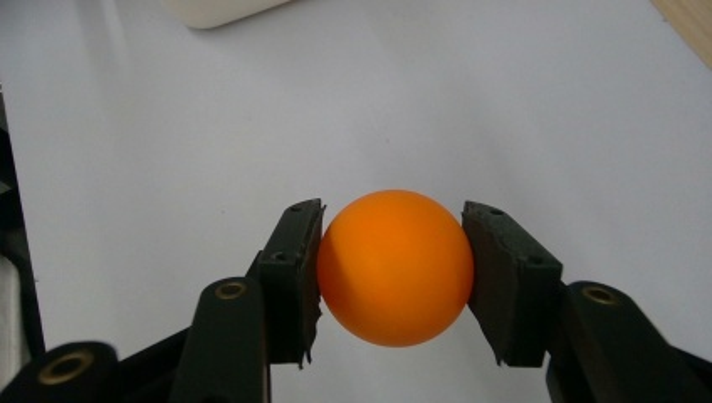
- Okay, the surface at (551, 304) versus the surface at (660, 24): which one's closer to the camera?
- Comparing the surface at (551, 304) with the surface at (660, 24), the nearer to the camera is the surface at (551, 304).
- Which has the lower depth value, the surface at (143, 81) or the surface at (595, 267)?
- Of the surface at (595, 267) and the surface at (143, 81), the one nearer the lens is the surface at (595, 267).
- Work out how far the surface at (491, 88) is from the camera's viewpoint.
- The surface at (491, 88) appears at a camera distance of 27.8 centimetres.
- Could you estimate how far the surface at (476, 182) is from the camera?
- The camera sees the surface at (476, 182) at a depth of 25.7 centimetres.
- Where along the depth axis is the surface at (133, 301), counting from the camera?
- The surface at (133, 301) sits 23.8 centimetres from the camera.
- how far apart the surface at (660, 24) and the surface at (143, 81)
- Between the surface at (660, 24) and the surface at (143, 81), the distance is 41.7 centimetres.
